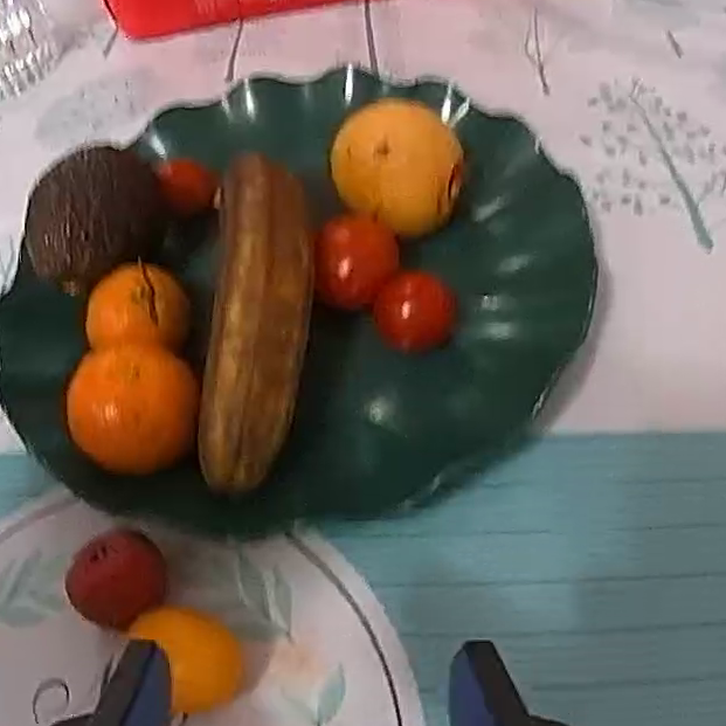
[request] How wide do my fingers need to spread to hold the brown banana? (in centimetres)
[reply] roughly 3.1cm
[request] From the camera, how far is the plate located at x=387, y=429? (in centimetres)
[reply] Approximately 24.1cm.
